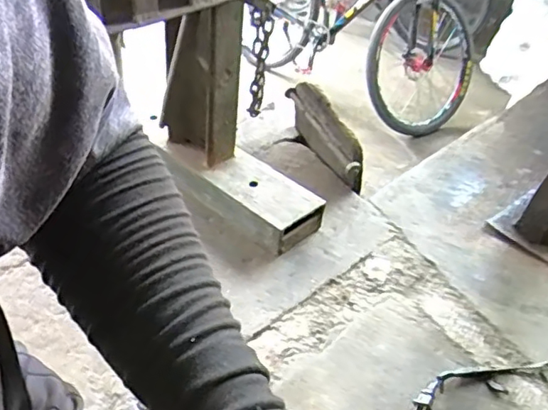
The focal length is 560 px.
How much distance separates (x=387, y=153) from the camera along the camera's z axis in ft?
9.517

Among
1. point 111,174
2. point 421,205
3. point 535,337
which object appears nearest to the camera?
point 111,174

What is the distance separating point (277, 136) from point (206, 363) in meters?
1.166

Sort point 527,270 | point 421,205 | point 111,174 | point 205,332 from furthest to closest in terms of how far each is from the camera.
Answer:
point 421,205 → point 527,270 → point 111,174 → point 205,332

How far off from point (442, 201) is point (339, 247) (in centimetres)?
27.1

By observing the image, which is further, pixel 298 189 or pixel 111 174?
pixel 298 189

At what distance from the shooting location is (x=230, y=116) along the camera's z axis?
1107 mm

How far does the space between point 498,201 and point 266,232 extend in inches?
20.27

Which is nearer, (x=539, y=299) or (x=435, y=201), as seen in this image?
(x=539, y=299)

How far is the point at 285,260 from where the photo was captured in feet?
3.354

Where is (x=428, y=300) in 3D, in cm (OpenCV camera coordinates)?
(26.2, 16.5, 96.9)

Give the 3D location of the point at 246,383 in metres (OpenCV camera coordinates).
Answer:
(-0.012, 0.080, 0.244)

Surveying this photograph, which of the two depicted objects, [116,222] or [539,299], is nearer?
[116,222]

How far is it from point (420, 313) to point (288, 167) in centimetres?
46.8

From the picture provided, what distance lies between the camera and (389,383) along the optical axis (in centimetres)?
81.6

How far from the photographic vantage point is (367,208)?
3.788ft

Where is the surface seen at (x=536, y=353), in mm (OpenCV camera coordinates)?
(404, 232, 883)

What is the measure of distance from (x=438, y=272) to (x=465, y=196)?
0.254 m

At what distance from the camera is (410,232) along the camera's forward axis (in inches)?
43.56

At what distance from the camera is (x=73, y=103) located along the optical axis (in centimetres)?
21.1

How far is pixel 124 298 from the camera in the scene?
257 millimetres

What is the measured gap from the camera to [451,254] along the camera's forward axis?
3.513ft

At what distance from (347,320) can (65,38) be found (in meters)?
0.786
